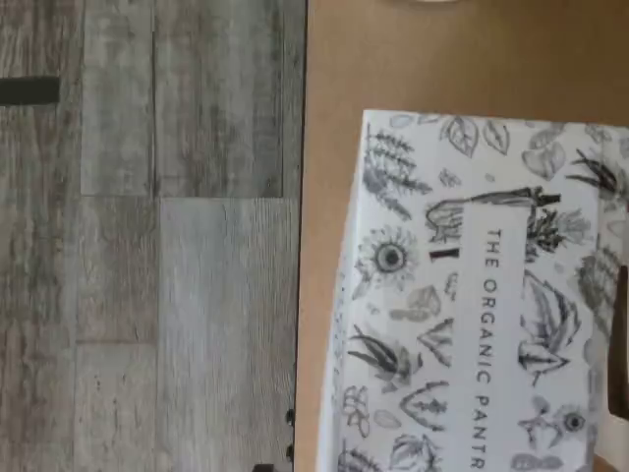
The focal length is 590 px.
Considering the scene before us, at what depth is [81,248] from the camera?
396 mm

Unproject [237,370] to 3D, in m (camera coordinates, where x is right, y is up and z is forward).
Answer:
(-0.057, -0.082, 0.393)

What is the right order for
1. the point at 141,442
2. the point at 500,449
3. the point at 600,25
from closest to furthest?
the point at 500,449, the point at 600,25, the point at 141,442

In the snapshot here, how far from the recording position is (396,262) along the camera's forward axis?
13.7 cm

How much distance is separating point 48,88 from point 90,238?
0.105 m

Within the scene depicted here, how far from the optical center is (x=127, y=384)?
1.288 feet

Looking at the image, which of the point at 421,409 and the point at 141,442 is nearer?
the point at 421,409

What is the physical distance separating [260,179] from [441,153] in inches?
10.60

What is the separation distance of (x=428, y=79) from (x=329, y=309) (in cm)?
13.5

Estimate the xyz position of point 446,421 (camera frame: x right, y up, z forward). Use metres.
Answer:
(0.027, -0.039, 0.132)

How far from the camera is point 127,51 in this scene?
1.314ft

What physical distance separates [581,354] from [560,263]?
0.020 metres

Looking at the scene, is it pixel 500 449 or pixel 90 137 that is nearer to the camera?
pixel 500 449

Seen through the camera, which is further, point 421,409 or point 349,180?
point 349,180

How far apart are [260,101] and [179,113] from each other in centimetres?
5.5

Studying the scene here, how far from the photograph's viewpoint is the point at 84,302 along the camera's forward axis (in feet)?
1.295

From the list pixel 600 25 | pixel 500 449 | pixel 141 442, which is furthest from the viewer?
pixel 141 442

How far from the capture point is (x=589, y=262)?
0.436ft

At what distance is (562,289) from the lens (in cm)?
13.2

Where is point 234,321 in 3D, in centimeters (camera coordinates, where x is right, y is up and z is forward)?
(-5.9, -4.9, 39.4)

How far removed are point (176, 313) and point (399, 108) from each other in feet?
0.646

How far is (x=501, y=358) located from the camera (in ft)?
0.432

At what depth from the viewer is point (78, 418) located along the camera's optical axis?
0.392 m
